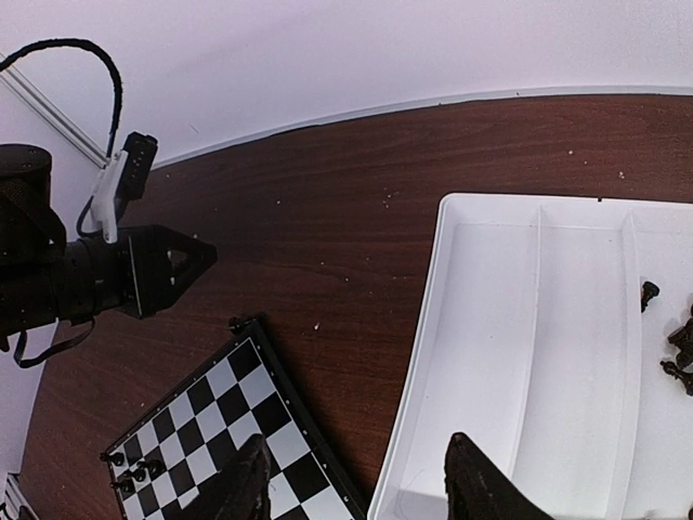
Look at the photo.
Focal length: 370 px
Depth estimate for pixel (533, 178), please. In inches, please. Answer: 12.8 inches
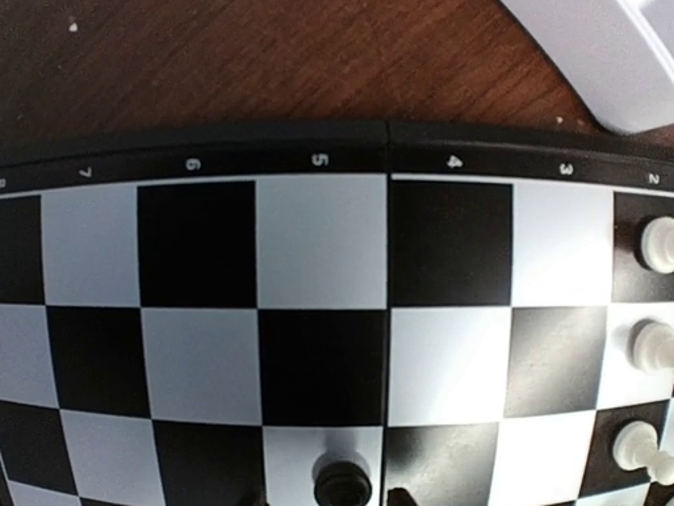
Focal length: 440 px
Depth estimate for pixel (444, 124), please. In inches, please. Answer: 4.2 inches
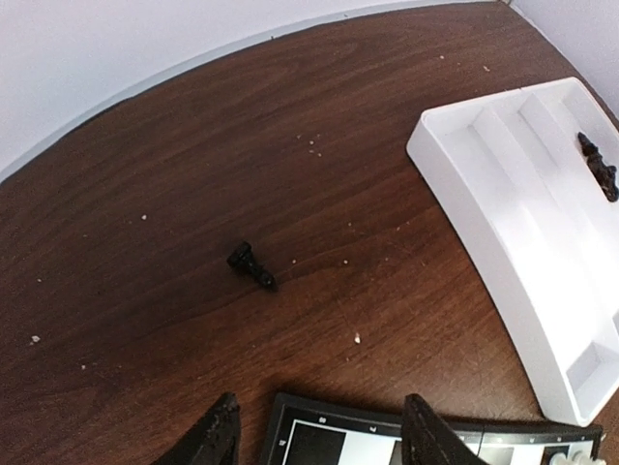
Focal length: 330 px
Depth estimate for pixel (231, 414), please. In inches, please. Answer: 3.3 inches
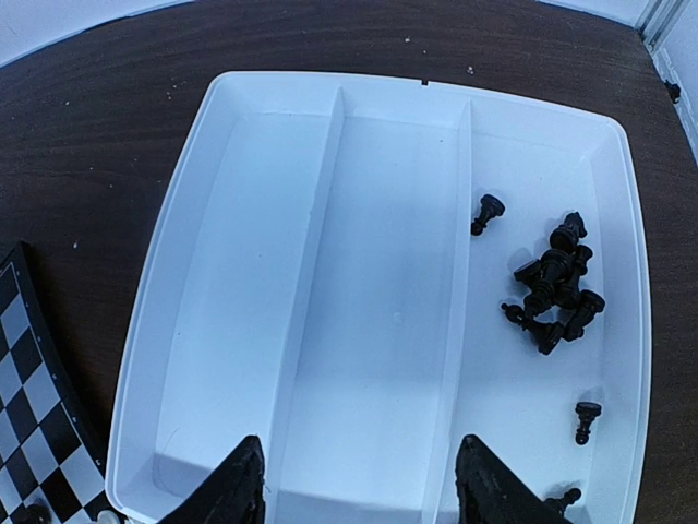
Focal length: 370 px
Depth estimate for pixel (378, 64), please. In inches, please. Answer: 10.2 inches
